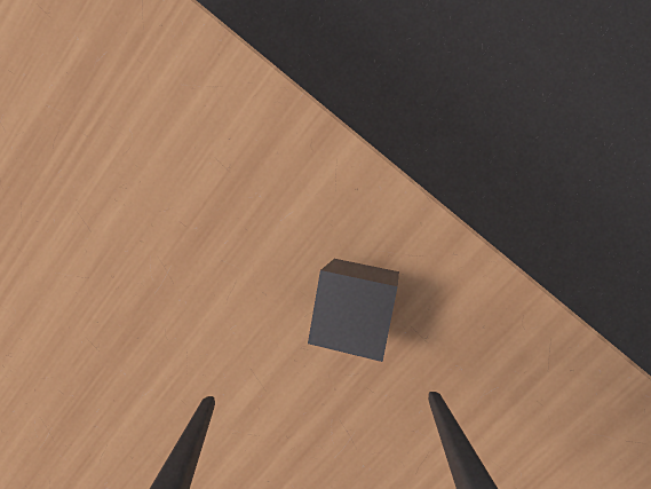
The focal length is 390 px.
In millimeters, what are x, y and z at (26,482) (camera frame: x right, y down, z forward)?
(-228, 182, 310)

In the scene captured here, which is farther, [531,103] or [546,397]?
[531,103]

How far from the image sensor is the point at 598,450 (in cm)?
22.2

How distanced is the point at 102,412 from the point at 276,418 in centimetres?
13.1

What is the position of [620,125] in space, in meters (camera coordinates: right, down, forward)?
(0.588, -0.237, 0.760)

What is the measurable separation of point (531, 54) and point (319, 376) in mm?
822

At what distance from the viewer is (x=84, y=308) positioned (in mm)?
281

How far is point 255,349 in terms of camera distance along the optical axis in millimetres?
258

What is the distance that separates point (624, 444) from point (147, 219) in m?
0.32

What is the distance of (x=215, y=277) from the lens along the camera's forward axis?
258mm

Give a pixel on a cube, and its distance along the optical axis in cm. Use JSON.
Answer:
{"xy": [354, 308], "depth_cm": 20.0}

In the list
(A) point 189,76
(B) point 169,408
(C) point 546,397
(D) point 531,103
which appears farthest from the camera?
(D) point 531,103

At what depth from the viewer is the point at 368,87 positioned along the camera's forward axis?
0.85m

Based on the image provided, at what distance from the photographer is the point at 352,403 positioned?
0.25 m

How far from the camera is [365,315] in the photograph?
0.653ft

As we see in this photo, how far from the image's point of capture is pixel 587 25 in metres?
0.75

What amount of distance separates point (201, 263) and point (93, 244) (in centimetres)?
8.1

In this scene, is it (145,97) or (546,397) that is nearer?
(546,397)
